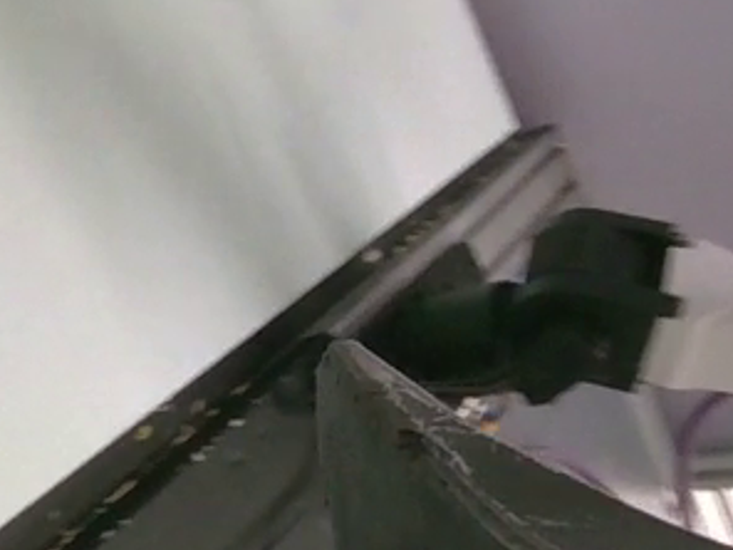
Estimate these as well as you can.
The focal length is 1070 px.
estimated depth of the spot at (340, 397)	135 millimetres
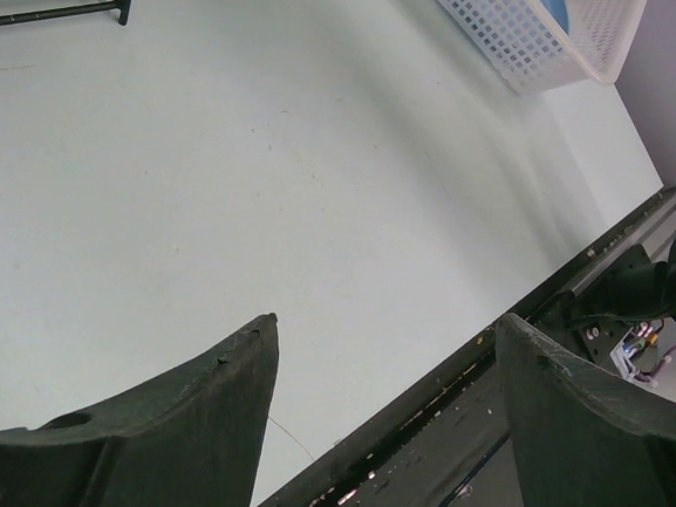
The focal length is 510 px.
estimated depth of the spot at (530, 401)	107 millimetres
